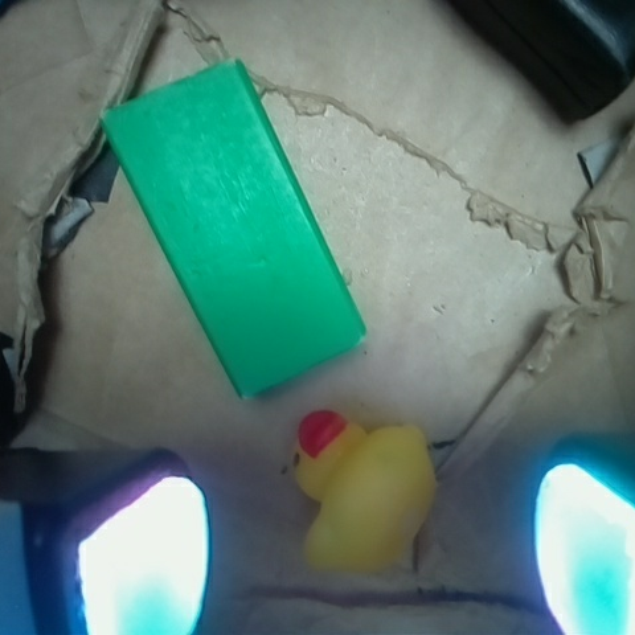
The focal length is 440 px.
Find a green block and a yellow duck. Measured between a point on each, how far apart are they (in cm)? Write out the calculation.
Green block: pixel (233, 225), depth ≈ 8.4 cm
Yellow duck: pixel (365, 496), depth ≈ 8.2 cm
Difference in the image plane ≈ 5.7 cm
Depth difference = 8.4 - 8.2 = 0.2 cm
Straight-line distance = √(difference in the image plane² + depth difference²) = √(5.7² + 0.2²) = 5.7 cm
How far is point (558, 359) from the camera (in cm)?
10.2
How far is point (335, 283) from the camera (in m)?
0.09
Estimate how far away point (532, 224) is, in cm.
10.0
